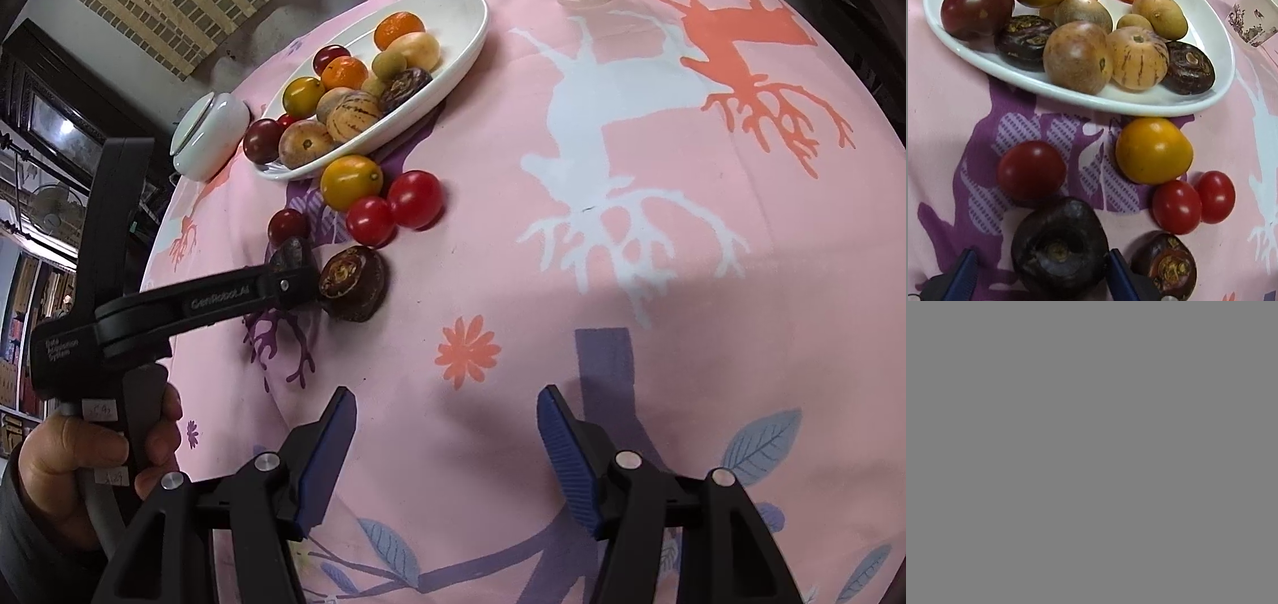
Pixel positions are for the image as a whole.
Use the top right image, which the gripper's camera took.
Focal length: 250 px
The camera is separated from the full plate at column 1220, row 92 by 153 millimeters.
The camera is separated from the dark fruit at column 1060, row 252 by 101 millimeters.
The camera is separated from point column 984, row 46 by 130 millimeters.
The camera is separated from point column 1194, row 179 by 160 millimeters.
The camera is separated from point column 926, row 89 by 128 millimeters.
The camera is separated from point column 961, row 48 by 110 millimeters.
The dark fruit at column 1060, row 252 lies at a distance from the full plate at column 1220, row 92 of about 142 millimeters.
